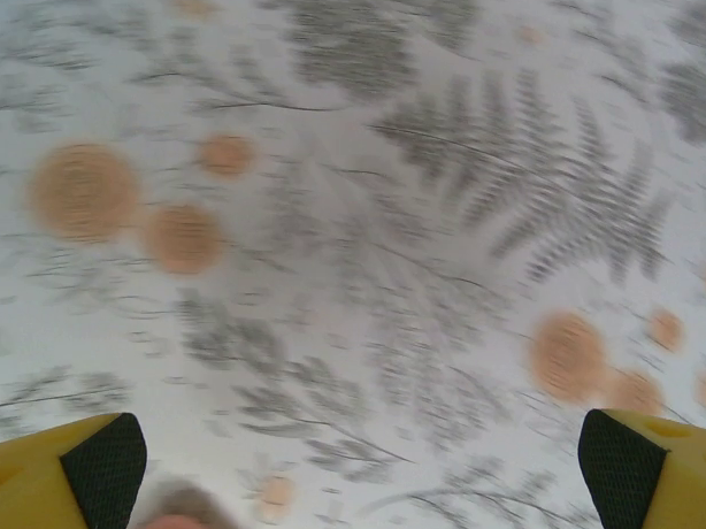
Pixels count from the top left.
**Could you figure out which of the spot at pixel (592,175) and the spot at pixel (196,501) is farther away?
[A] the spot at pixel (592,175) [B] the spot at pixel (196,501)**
[A] the spot at pixel (592,175)

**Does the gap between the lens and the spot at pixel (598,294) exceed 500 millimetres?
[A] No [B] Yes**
[A] No

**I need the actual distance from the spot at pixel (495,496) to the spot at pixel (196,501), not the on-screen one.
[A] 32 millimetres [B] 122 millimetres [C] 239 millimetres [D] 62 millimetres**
[B] 122 millimetres

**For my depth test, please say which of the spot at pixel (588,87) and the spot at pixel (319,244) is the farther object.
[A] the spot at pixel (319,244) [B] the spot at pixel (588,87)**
[B] the spot at pixel (588,87)

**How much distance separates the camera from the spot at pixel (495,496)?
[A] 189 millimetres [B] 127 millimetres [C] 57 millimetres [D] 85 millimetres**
[A] 189 millimetres

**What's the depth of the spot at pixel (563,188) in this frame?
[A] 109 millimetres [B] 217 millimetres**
[B] 217 millimetres

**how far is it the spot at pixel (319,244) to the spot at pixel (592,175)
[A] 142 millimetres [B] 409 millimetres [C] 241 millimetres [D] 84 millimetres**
[A] 142 millimetres

